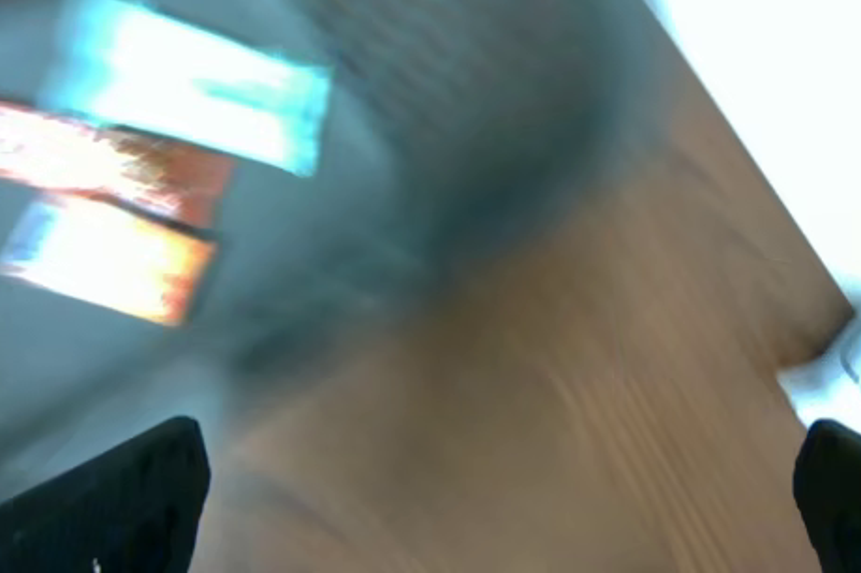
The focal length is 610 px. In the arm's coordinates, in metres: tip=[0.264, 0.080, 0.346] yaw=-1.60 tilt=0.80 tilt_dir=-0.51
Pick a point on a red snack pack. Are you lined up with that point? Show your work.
Red snack pack: pixel (25, 145)
Where the gripper would land, going straight down: (267, 395)
Gap right in the picture ≈ -0.149 m
Gap up in the picture ≈ 0.140 m
Picture right, in the arm's axes = (cos(yaw), sin(yaw)) = (cos(-1.60), sin(-1.60)) = (-0.029, -1.000)
Picture up, in the arm's axes = (-sin(yaw), cos(yaw)) = (1.000, -0.029)
Move = gap right × picture right + gap up × picture up = -0.149 × (-0.029, -1.000) + 0.140 × (1.000, -0.029) = (0.144, 0.145) m
New position = tip + move = (0.264, 0.080) + (0.144, 0.145) = (0.408, 0.225) m
Distance to move = √(0.144² + 0.145²) = 0.204 m
Lined up (within 0.02 m)? 0.204 ≥ 0.02, so no
